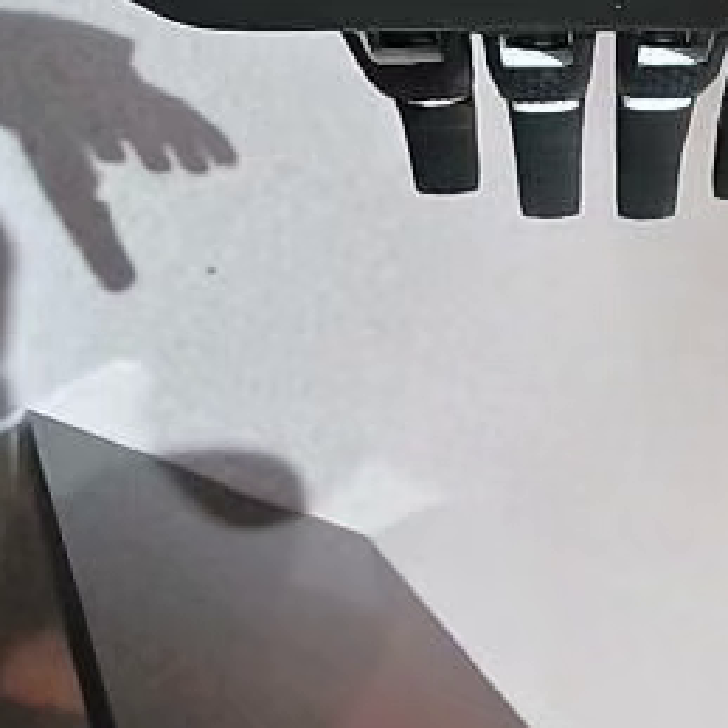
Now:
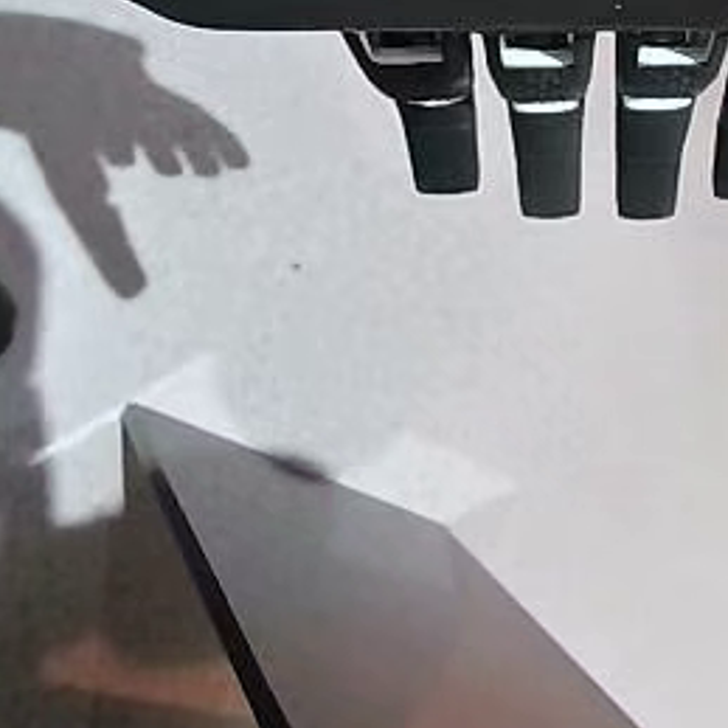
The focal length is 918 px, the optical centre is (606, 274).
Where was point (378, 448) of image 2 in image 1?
[298, 457]
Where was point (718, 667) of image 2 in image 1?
[659, 683]
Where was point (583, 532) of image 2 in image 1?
[518, 545]
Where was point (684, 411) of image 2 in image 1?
[626, 421]
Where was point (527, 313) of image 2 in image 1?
[460, 319]
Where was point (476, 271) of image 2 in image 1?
[406, 276]
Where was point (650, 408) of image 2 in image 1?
[590, 418]
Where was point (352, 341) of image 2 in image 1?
[272, 347]
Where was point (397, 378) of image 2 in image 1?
[320, 385]
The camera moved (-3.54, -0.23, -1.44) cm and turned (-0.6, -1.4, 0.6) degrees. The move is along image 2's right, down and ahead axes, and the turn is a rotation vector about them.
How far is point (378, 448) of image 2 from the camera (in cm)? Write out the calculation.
Same point in image 1: (298, 457)
Lens distortion: small
With the camera's turn undone = (298, 457) rotated by (0.6, 1.4, -0.6) degrees = (325, 449)
Disparity in x = 325 - 378 = -53 px
Pixels from centre = 325 - 606 = -281 px
Depth = (focal length * move right - pixels from centre * move ahead) / disparity = (918 * (-3.54) - (-281) * (-1.44)) / (-53) = (-3249.72 - 404.64) / (-53) = -3654.36 / (-53) = 69.0 cm
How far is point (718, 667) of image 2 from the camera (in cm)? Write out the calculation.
Same point in image 1: (659, 683)
Lens distortion: small
With the camera's turn undone = (659, 683) rotated by (0.6, 1.4, -0.6) degrees = (685, 672)
Disparity in x = 685 - 718 = -33 px
Pixels from centre = 685 - 606 = 79 px
Depth = (focal length * move right - pixels from centre * move ahead) / disparity = (918 * (-3.54) - 79 * (-1.44)) / (-33) = (-3249.72 - (-113.76)) / (-33) = -3135.96 / (-33) = 95.0 cm
